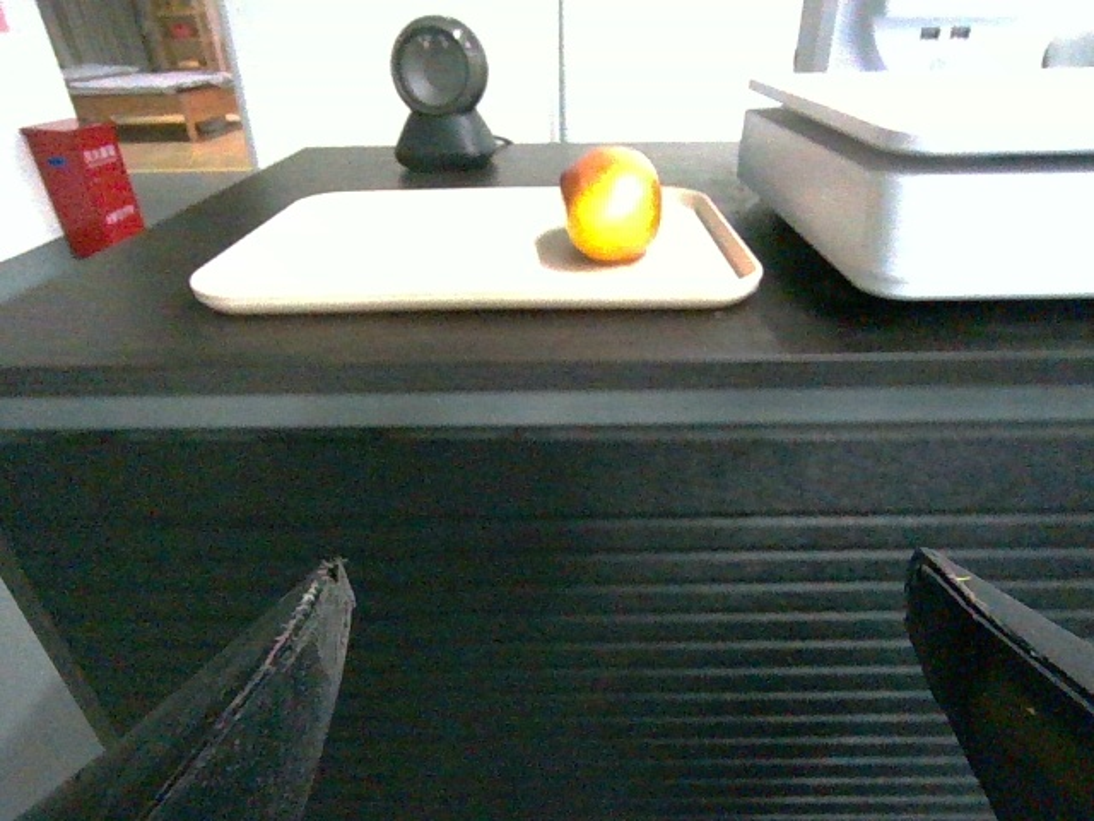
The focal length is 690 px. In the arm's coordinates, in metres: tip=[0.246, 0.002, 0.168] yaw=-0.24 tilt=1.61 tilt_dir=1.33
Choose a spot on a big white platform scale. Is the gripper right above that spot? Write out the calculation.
Big white platform scale: pixel (923, 180)
Where the gripper would land: below the picture
Error right in the picture ≈ 0.148 m
Error up in the picture ≈ 0.229 m
Picture right, in the arm's axes = (cos(yaw), sin(yaw)) = (cos(-0.24), sin(-0.24)) = (0.971, -0.238)
Picture up, in the arm's axes = (-sin(yaw), cos(yaw)) = (0.238, 0.971)
Move = error right · picture right + error up · picture up = 0.148 · (0.971, -0.238) + 0.229 · (0.238, 0.971) = (0.198, 0.187) m
Target = tip + move = (0.246, 0.002) + (0.198, 0.187) = (0.444, 0.189) m
Distance to move = √(0.198² + 0.187²) = 0.272 m
Lined up (within 0.02 m)? 0.272 ≥ 0.02, so no
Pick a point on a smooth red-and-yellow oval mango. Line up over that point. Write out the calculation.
Smooth red-and-yellow oval mango: pixel (611, 204)
Where the gripper would land: below the picture
Error right in the picture ≈ 0.021 m
Error up in the picture ≈ 0.325 m
Picture right, in the arm's axes = (cos(yaw), sin(yaw)) = (cos(-0.24), sin(-0.24)) = (0.971, -0.238)
Picture up, in the arm's axes = (-sin(yaw), cos(yaw)) = (0.238, 0.971)
Move = error right · picture right + error up · picture up = 0.021 · (0.971, -0.238) + 0.325 · (0.238, 0.971) = (0.098, 0.311) m
Target = tip + move = (0.246, 0.002) + (0.098, 0.311) = (0.344, 0.313) m
Distance to move = √(0.098² + 0.311²) = 0.326 m
Lined up already (within 0.02 m)? 0.326 ≥ 0.02, so no
